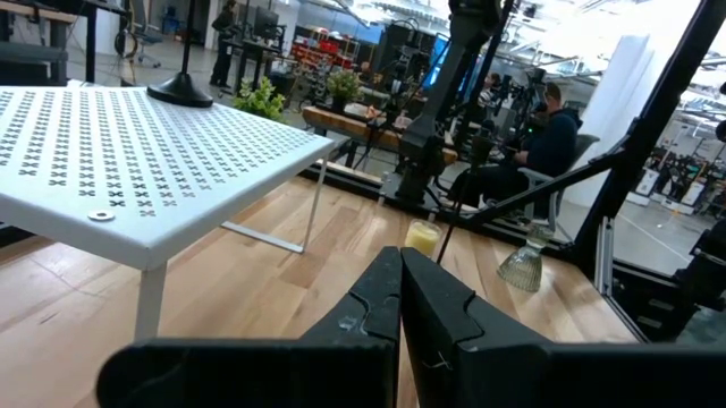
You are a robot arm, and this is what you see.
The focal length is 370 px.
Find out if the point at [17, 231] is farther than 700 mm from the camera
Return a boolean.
false

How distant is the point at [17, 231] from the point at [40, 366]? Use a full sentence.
The point at [17, 231] lies at a distance from the point at [40, 366] of about 191 mm.

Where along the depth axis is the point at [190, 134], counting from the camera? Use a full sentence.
The point at [190, 134] is at a depth of 319 mm.

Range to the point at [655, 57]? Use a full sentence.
The range from the camera to the point at [655, 57] is 3145 mm.

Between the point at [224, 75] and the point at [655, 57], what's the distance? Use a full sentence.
From the point at [224, 75] to the point at [655, 57] it is 3861 mm.

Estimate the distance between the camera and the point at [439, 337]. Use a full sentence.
Measured from the camera, the point at [439, 337] is 66 mm away.

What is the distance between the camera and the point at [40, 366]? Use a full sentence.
The range from the camera to the point at [40, 366] is 255 mm.

